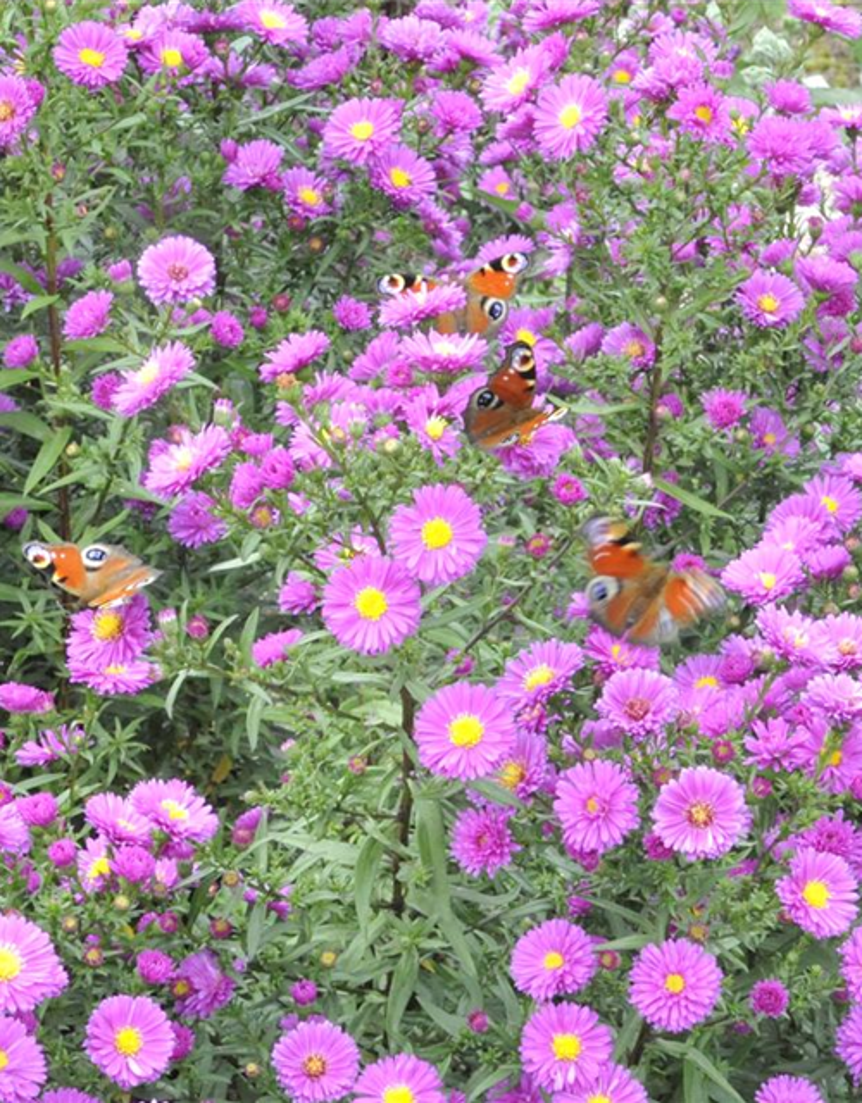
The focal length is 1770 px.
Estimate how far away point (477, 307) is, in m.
3.146
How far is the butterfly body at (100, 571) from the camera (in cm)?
282.0
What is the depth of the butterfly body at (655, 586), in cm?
252.3
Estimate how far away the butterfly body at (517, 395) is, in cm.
259.4
